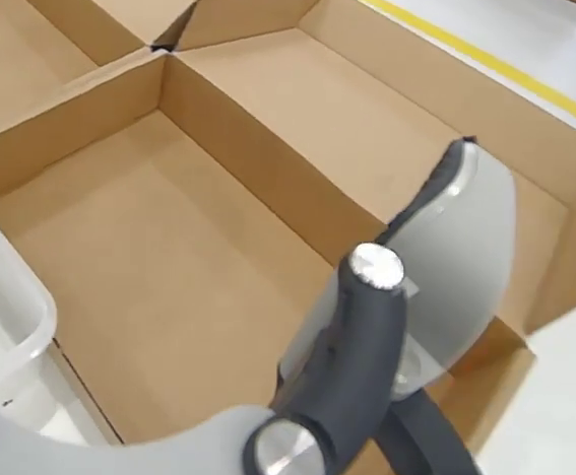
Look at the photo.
The spot at pixel (54, 348) from the spot at pixel (44, 399), distance?
A) 7 cm
B) 25 cm
C) 4 cm
D) 13 cm

C)

Tell me the distance from the camera to the spot at pixel (279, 272).
A) 39 cm
B) 15 cm
C) 63 cm
D) 24 cm

A)

Looking at this photo, is the spot at pixel (510, 104) farther from the camera than the spot at pixel (44, 399)?
A) Yes
B) No

A)

Quick one: depth of the spot at pixel (80, 344)?
A) 45 cm
B) 32 cm

B)

Say the depth of the spot at pixel (241, 172).
A) 20 cm
B) 42 cm

B)

How far from the camera would you say the spot at pixel (176, 31) is?
A) 39 cm
B) 14 cm
C) 19 cm
D) 27 cm

A)

How far does the spot at pixel (54, 348) lie from the point of view of this shot?
A) 7 cm
B) 14 cm
C) 28 cm
D) 4 cm

C)

Using depth, how far is the spot at pixel (241, 172) from the spot at pixel (176, 31)?
A) 33 cm
B) 13 cm
C) 21 cm
D) 52 cm

B)

